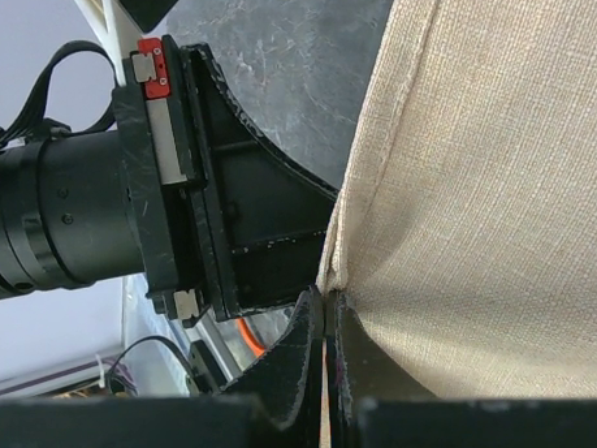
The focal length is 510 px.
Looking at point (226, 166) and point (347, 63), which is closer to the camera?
point (226, 166)

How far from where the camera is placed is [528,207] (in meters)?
0.142

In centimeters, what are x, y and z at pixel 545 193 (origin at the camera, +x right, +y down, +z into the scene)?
(7.0, -0.9, 13.9)

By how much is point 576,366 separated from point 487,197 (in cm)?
5.9

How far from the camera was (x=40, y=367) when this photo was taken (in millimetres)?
712

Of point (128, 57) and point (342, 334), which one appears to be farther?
point (128, 57)

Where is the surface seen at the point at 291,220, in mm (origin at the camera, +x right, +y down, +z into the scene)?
(-2, -1, 194)

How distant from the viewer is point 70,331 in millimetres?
699

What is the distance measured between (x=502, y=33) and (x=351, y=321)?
0.088 meters

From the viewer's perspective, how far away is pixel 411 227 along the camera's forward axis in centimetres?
15.5

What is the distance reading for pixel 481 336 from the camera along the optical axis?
0.529 ft

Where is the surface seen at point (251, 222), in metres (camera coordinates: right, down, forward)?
(-0.017, -0.001, 0.192)

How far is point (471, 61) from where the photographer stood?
139mm

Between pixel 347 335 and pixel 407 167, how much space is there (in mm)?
63

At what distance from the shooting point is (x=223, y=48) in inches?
13.53

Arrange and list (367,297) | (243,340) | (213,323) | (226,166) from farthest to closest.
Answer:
(213,323)
(243,340)
(226,166)
(367,297)

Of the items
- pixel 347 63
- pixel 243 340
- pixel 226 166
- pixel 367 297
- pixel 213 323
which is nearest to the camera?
pixel 367 297

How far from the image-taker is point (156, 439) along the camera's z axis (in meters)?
0.033

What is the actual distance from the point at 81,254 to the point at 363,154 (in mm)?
108

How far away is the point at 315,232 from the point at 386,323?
4.6 centimetres

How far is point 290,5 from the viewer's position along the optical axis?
27.3 centimetres

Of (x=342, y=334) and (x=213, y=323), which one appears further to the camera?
(x=213, y=323)

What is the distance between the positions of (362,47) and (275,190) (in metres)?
0.087
